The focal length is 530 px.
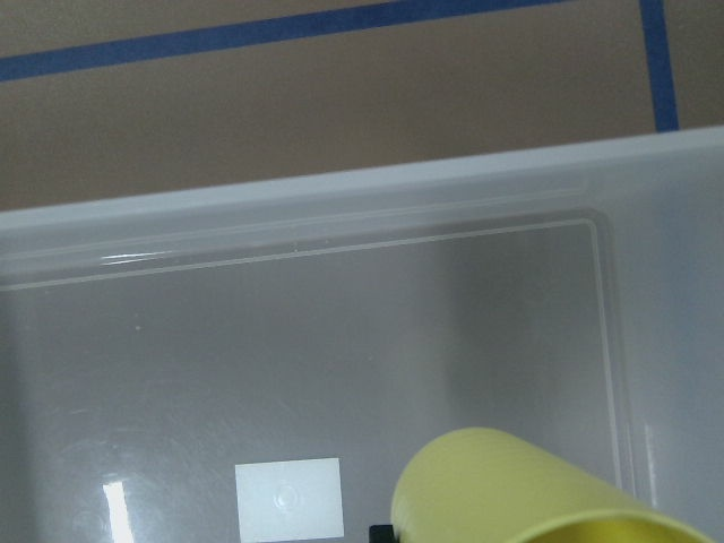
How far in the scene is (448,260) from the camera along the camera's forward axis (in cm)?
22.7

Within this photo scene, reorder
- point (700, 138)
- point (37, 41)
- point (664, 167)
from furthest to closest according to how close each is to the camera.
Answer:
point (37, 41) > point (664, 167) > point (700, 138)

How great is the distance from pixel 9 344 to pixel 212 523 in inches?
4.64

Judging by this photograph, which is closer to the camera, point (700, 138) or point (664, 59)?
point (700, 138)

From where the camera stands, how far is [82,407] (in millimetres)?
229

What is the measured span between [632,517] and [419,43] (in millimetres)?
191

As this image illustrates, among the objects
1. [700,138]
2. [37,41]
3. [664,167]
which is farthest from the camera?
[37,41]

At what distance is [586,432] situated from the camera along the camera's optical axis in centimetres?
22.9

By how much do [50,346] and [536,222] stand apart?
0.713 feet

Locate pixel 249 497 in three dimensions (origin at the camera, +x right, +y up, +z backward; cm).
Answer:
(-4.9, -9.7, -23.0)

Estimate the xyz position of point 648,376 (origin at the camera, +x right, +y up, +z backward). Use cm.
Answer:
(12.4, -4.4, -22.8)

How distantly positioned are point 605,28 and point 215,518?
0.271m

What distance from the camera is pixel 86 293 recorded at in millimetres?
227

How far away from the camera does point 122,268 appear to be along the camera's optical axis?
227 millimetres

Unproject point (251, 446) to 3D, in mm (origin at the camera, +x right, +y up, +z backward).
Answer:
(-48, -75, -230)

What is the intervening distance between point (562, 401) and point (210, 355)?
0.154m

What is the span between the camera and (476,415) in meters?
0.228

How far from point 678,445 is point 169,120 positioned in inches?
10.32

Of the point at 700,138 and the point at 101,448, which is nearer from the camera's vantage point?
the point at 700,138

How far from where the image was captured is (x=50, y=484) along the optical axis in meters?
0.230

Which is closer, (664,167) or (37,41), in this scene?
(664,167)

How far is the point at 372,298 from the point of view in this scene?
0.227 meters

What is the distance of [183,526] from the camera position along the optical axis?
231mm
